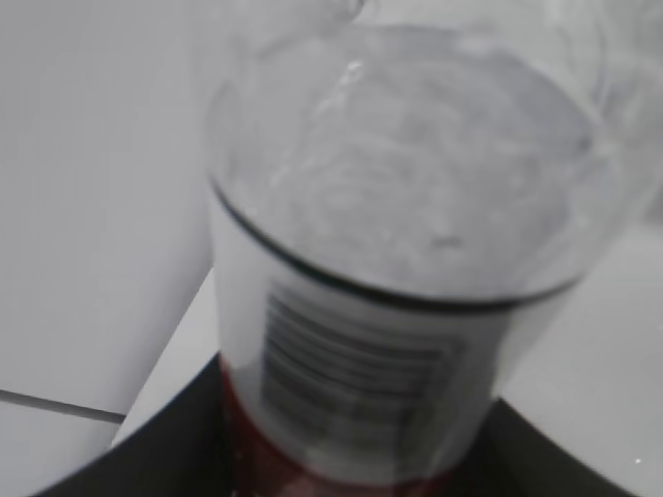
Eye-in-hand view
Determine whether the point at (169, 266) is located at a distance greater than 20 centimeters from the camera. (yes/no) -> Yes.
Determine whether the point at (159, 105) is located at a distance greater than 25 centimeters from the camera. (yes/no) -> Yes.
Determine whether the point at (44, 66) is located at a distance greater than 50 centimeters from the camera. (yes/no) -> No.
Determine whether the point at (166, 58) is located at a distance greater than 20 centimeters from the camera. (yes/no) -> Yes.
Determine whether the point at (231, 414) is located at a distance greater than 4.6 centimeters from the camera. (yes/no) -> Yes.
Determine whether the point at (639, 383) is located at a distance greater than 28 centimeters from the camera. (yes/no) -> No.
